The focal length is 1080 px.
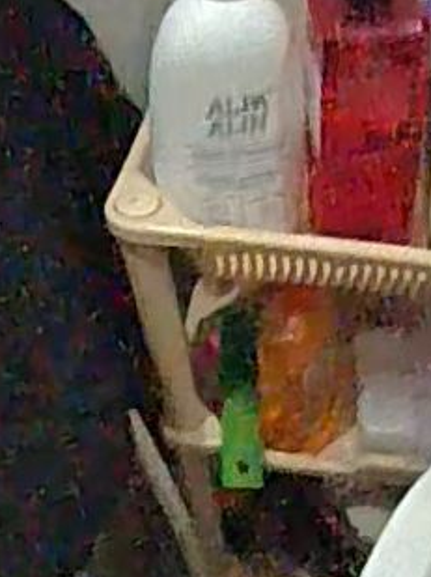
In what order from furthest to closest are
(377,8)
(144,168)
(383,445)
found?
(383,445), (144,168), (377,8)

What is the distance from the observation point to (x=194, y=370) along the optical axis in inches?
34.44

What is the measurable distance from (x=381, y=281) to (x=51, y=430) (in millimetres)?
322

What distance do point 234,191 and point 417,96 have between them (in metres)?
0.135

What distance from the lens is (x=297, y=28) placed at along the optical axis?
2.240ft

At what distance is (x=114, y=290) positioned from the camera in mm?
904

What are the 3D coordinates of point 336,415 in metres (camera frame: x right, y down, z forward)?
(0.100, 0.104, 0.884)

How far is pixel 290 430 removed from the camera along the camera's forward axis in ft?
2.933

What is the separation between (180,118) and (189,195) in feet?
0.164

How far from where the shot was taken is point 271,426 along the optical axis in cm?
89.4

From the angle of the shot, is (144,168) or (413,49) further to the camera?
(144,168)

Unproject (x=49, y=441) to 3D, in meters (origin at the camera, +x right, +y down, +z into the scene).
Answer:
(-0.137, 0.127, 0.912)

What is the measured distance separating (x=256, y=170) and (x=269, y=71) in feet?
0.208

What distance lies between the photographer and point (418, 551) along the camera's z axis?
610 mm

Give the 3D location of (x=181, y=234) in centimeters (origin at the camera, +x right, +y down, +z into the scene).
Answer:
(-2.1, -3.5, 72.2)

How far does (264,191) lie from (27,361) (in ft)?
0.917

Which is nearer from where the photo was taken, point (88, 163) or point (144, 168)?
point (144, 168)

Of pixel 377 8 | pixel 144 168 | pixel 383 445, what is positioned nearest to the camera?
pixel 377 8

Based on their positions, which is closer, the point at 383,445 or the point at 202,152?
the point at 202,152

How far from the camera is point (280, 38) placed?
0.687 metres

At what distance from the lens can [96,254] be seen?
0.898 meters

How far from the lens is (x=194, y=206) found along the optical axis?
738 mm

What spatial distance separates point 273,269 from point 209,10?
17.7 centimetres
